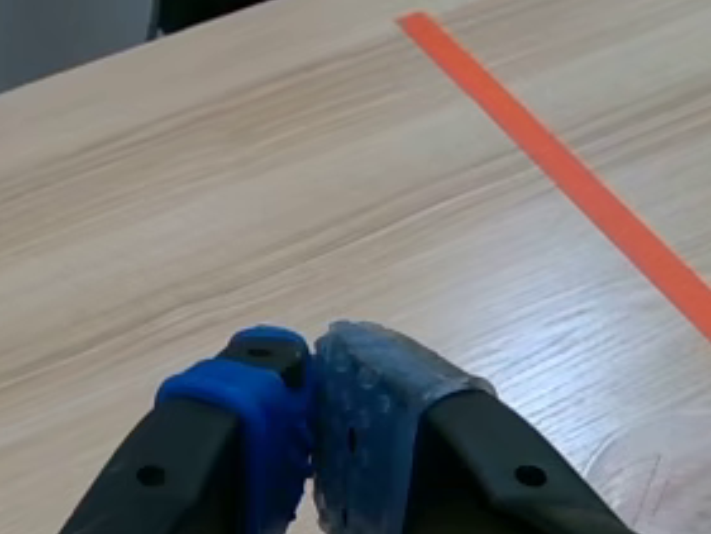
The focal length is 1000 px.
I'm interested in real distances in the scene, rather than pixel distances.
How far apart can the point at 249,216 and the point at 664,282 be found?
20.2 cm

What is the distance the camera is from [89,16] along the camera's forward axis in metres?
1.114

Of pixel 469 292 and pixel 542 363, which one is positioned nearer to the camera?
pixel 542 363

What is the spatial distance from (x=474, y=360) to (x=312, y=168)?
0.151m

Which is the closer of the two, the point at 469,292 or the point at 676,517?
the point at 676,517

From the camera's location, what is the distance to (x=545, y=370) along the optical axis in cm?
44.5

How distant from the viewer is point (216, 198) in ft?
1.722

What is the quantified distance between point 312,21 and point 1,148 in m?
0.208

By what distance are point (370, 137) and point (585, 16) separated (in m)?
0.167

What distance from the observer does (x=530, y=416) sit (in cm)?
43.0

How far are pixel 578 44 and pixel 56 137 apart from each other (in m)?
0.307

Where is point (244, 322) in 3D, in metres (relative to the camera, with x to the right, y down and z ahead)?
(-0.053, 0.026, 0.467)

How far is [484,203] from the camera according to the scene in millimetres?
517

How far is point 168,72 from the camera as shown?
60.1 cm

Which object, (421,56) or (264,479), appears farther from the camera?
(421,56)

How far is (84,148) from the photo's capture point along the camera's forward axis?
0.557 metres

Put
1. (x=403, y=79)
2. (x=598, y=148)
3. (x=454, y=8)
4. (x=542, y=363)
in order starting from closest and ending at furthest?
(x=542, y=363) → (x=598, y=148) → (x=403, y=79) → (x=454, y=8)

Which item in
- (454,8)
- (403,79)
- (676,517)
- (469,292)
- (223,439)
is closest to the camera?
(223,439)

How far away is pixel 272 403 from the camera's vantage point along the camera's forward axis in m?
0.081

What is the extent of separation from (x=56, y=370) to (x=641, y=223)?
289 mm

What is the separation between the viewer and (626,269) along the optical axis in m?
0.484

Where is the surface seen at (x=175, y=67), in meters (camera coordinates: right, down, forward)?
(-0.110, -0.122, 0.605)

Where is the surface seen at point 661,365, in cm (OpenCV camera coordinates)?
(13.1, 4.3, 44.6)
